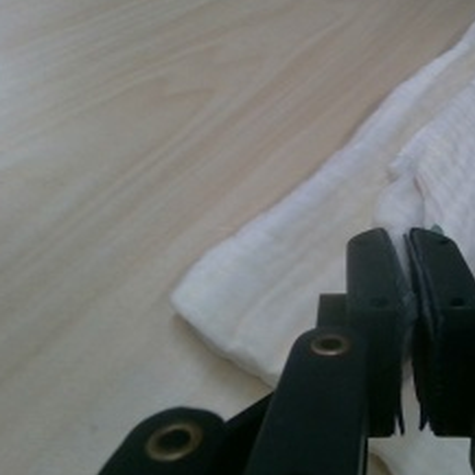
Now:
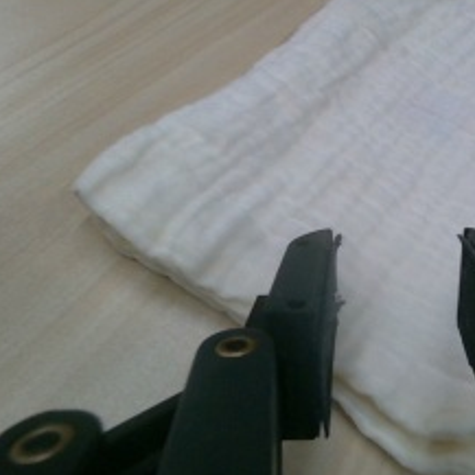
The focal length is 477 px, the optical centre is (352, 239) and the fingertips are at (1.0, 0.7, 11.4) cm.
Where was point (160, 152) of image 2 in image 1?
[235, 254]
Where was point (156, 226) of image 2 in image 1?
[232, 322]
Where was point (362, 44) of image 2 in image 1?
[414, 137]
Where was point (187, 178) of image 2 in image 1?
[258, 276]
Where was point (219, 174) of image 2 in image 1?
[288, 269]
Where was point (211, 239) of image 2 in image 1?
[280, 329]
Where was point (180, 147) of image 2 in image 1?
[252, 249]
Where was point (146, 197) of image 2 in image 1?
[223, 296]
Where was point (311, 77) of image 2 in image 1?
[370, 172]
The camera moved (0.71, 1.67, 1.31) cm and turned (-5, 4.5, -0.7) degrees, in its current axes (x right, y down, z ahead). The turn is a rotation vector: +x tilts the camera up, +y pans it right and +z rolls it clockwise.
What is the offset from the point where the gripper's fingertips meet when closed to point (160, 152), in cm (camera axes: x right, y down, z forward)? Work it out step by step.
Match in image 1: (235, 254)
Lens distortion: small
With the camera's turn undone = (235, 254) rotated by (5, -4.5, 0.7) degrees = (194, 210)
Shift in y = 210 − 152 = 58 px
Pixels from centre = 210 − 239 = -29 px
Depth = (focal length × move down − pixels from centre × move ahead) / shift = (477 × 1.67 − (-29) × 1.31) / 58 = (796.59 − (-37.99)) / 58 = 834.58 / 58 = 14.4 cm
Right of the camera = (x − centre x) × depth / focal length = (160 − 352) × 14.4 / 477 = -5.8 cm
Down from the camera = (y − centre y) × depth / focal length = (152 − 239) × 14.4 / 477 = -2.6 cm
From the fingertips = (right, down, depth) − fingertips = (-5.8, -2.6, 14.4) − (1.0, 0.7, 11.4) = (-6.8, -3.3, 3.0) cm
Would the fingertips close on that exact spot? no
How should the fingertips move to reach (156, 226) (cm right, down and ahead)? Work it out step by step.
Match in image 1: (232, 322)
Lens distortion: small
With the camera's turn undone = (232, 322) rotated by (5, -4.5, 0.7) degrees = (192, 279)
Shift in y = 279 − 226 = 53 px
Pixels from centre = 279 − 239 = 40 px
Depth = (focal length × move down − pixels from centre × move ahead) / shift = (477 × 1.67 − 40 × 1.31) / 53 = (796.59 − 52.4) / 53 = 744.19 / 53 = 14.0 cm
Right of the camera = (x − centre x) × depth / focal length = (156 − 352) × 14.0 / 477 = -5.8 cm
Down from the camera = (y − centre y) × depth / focal length = (226 − 239) × 14.0 / 477 = -0.4 cm
From the fingertips = (right, down, depth) − fingertips = (-5.8, -0.4, 14.0) − (1.0, 0.7, 11.4) = (-6.8, -1.1, 2.6) cm
Would the fingertips close on that exact spot? no
